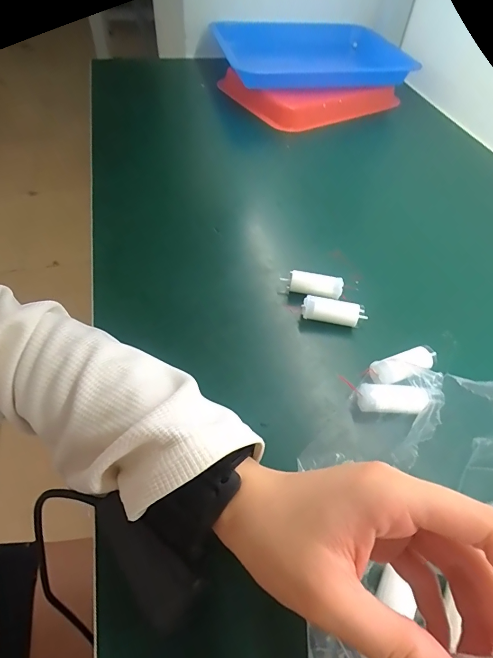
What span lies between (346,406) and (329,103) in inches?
21.13

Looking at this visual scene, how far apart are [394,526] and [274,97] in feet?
2.165

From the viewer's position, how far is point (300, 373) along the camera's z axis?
31.5cm

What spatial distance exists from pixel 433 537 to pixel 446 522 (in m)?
0.025

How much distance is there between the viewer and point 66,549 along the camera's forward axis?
43.1cm

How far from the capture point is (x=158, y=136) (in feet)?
2.765

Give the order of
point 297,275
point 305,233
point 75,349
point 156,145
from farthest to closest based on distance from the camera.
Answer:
point 305,233, point 156,145, point 297,275, point 75,349

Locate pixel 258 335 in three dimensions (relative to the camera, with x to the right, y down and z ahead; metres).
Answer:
(0.011, 0.006, 0.336)

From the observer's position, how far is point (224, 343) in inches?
12.49

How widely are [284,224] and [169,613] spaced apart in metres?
0.991

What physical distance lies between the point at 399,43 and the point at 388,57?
50mm

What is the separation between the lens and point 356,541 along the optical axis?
0.485 feet

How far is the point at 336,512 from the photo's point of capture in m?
0.149

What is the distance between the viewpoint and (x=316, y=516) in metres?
0.151

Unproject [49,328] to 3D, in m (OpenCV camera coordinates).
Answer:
(-0.131, 0.000, 0.247)

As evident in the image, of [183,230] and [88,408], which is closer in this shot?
[88,408]

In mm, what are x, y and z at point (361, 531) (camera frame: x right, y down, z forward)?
(46, 80, 147)

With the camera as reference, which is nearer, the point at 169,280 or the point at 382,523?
the point at 382,523

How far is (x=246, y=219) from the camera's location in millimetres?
1087

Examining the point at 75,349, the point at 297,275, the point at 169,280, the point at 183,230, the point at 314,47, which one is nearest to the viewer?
the point at 75,349

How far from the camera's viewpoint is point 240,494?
0.572ft

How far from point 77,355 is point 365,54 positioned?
2.785 ft

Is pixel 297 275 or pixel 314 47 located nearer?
pixel 297 275
